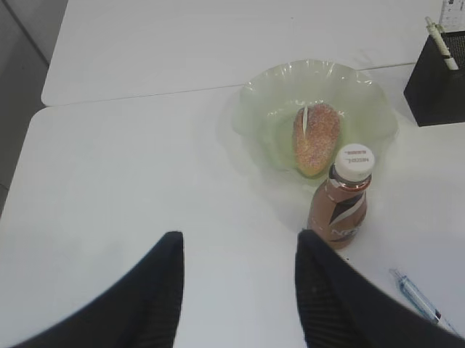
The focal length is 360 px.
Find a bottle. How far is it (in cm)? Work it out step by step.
Location: (338, 209)
Endpoints: (323, 183), (366, 206)
Span in pixels = √((366 − 323)² + (206 − 183)²) = 49 px
Real span ≈ 5.0 cm
Depth = focal length × real span / span in pixels = 360 × 5.0 / 49 = 36.7 cm
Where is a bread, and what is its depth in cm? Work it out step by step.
Location: (314, 141)
Endpoints: (316, 104), (316, 175)
Span in pixels = 175 − 104 = 71 px
Real span ≈ 9.8 cm
Depth = focal length × real span / span in pixels = 360 × 9.8 / 71 = 49.7 cm
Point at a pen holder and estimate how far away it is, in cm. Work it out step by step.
Location: (434, 90)
Endpoints: (434, 42), (434, 124)
Span in pixels = 124 − 42 = 82 px
Real span ≈ 11.6 cm
Depth = focal length × real span / span in pixels = 360 × 11.6 / 82 = 50.9 cm
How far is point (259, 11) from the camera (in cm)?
71.9
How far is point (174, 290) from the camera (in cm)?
10.3
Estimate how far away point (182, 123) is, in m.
0.569
